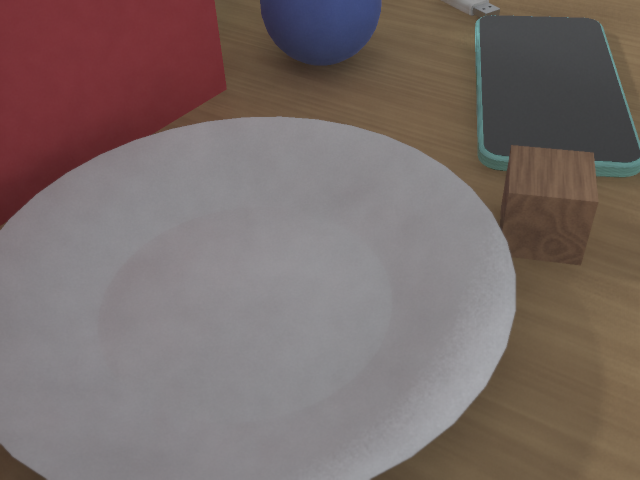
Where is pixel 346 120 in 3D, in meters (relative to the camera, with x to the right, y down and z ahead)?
(0.014, -0.061, 0.369)

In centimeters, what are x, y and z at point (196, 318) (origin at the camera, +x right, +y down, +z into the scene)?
(-4.5, 2.9, 26.4)

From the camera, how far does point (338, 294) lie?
0.271 metres

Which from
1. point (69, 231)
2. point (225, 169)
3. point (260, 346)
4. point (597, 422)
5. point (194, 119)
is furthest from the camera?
point (194, 119)

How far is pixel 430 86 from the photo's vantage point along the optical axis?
39.1 cm

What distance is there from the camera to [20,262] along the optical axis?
270 millimetres

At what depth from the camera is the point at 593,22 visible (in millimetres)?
423

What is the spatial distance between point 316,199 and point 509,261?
0.092 meters

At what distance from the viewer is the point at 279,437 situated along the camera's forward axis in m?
0.220

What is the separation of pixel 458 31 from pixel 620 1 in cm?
11.4

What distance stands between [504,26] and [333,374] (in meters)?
0.270

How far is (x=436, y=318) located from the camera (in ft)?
0.822

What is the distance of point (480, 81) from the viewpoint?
377 mm

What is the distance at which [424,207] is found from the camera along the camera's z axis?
0.948ft

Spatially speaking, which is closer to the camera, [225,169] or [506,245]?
[506,245]

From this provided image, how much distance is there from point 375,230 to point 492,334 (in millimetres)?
79

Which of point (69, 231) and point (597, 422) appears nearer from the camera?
point (597, 422)
